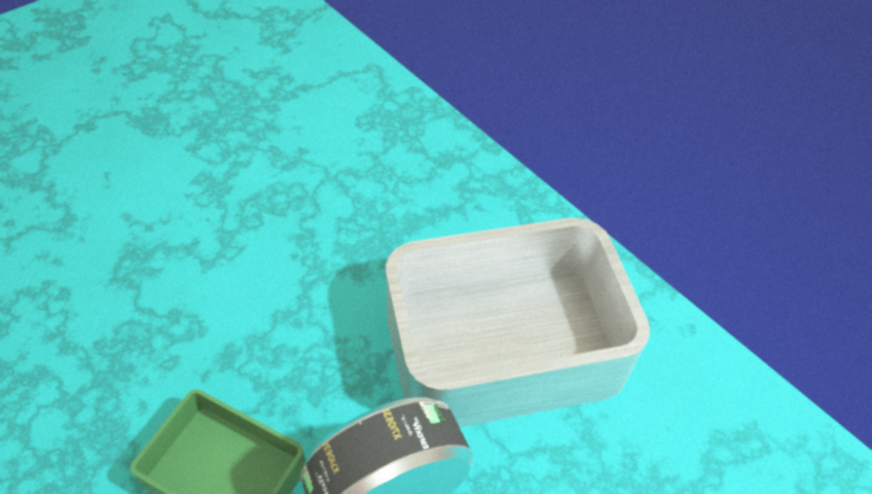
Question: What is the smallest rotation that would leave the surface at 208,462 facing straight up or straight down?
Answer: 0 deg

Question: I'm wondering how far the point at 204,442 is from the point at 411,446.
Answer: 14.9 cm

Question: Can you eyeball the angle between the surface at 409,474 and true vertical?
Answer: 1 deg

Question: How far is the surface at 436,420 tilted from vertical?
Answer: 51 deg

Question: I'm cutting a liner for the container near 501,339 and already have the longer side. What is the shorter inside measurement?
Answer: 8.8 cm

